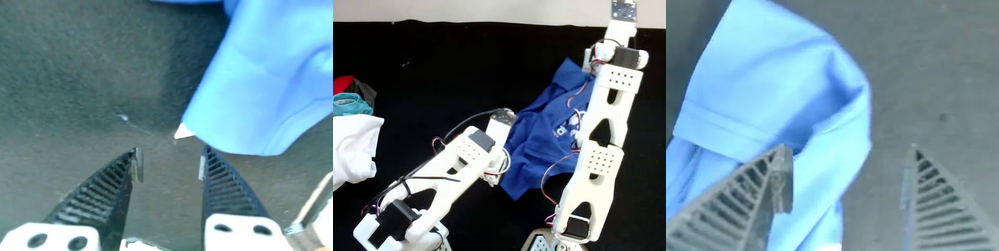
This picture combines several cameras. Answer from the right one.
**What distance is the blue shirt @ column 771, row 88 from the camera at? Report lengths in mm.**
The depth is 219 millimetres.

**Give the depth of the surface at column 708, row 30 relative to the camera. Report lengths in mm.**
249 millimetres.

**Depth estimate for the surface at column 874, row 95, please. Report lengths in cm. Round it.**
The surface at column 874, row 95 sits about 25 centimetres away.

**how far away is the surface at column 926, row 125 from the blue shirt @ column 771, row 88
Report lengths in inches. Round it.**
About 4 inches.

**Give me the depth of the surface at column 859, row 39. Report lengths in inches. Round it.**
That's 10 inches.

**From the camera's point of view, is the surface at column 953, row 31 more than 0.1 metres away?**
yep

